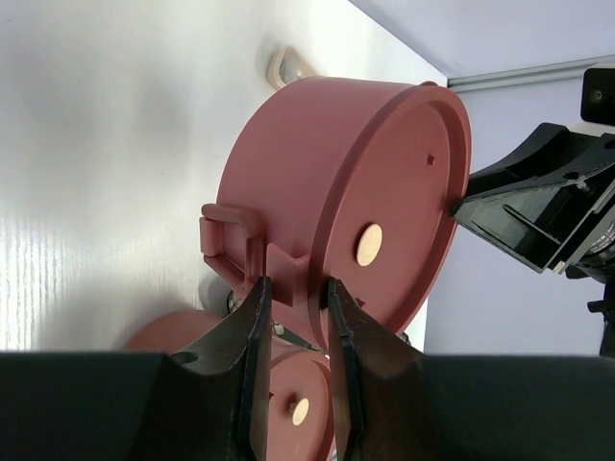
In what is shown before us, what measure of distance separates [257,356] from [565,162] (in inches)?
11.52

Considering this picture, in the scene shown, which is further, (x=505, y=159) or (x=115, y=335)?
(x=115, y=335)

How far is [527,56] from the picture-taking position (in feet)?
2.44

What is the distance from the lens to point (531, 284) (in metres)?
0.84

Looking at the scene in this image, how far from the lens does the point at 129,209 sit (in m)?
0.33

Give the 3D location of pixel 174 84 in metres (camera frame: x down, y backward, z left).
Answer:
(-0.143, -0.353, 0.128)

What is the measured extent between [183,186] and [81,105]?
11.1 cm

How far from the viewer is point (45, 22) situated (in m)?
0.27

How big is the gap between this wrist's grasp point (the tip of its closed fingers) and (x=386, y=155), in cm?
6.9

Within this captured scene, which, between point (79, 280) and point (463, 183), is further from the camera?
point (79, 280)

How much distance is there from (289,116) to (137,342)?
0.28 meters

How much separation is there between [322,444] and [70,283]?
0.26 metres

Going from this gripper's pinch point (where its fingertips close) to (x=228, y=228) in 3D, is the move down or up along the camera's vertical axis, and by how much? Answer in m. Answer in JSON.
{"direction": "up", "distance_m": 0.022}

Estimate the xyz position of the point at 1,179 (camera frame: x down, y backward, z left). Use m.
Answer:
(-0.039, -0.262, 0.217)

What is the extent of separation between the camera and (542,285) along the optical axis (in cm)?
82.3

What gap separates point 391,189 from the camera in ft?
0.61

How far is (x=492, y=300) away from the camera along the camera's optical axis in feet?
2.92

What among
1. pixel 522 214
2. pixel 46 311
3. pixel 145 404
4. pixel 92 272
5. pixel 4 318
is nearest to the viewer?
pixel 145 404

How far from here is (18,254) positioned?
0.27 metres

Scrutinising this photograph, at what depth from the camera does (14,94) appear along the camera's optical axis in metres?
0.26

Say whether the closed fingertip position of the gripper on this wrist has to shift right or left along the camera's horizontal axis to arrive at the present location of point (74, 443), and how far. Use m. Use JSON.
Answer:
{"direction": "left", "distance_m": 0.016}

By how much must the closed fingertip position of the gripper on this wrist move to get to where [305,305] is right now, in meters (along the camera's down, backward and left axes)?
(0.008, 0.009, 0.000)

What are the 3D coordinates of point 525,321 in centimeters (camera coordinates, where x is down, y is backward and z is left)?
(19.9, -84.8, -49.4)

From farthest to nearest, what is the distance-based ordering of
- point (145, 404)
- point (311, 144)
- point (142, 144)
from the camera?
point (142, 144), point (311, 144), point (145, 404)

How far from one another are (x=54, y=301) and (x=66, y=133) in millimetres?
133

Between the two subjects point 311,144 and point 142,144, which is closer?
point 311,144

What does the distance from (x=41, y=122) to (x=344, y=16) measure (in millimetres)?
434
